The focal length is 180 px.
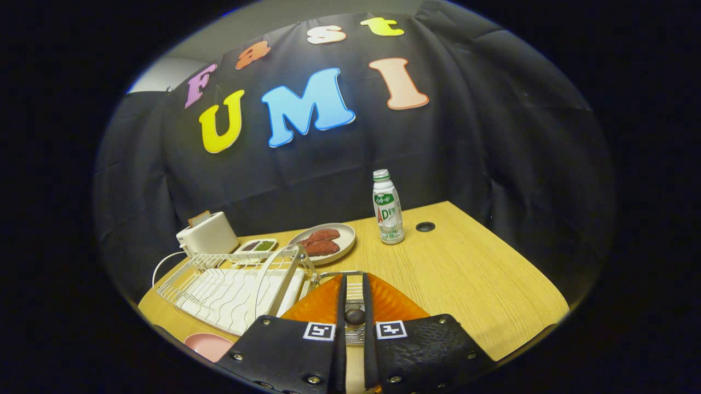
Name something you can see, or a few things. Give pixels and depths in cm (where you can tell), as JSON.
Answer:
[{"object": "wire basket", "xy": [355, 297]}, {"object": "dish rack", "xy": [229, 289], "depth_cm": 30.9}]

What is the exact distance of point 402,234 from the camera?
1.425 feet

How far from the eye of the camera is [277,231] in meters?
0.704

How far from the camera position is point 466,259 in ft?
0.955

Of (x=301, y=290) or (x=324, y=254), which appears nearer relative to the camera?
(x=301, y=290)

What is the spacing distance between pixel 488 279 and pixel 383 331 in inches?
10.71

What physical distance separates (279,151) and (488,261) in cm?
73.8

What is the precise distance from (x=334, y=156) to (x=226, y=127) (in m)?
0.531

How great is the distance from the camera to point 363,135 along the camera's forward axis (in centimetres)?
58.2

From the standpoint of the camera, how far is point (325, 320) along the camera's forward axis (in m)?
0.075

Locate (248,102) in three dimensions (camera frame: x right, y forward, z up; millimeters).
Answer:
(-455, 533, 496)

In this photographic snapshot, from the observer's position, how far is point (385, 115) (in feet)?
1.818

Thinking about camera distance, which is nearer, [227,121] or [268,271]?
[268,271]

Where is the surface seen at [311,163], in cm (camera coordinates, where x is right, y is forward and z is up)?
(-16.0, 61.8, 16.9)

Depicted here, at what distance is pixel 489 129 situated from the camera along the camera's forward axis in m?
0.495

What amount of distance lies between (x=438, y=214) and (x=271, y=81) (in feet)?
2.887

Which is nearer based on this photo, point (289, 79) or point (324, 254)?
point (324, 254)

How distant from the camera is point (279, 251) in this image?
0.253 metres
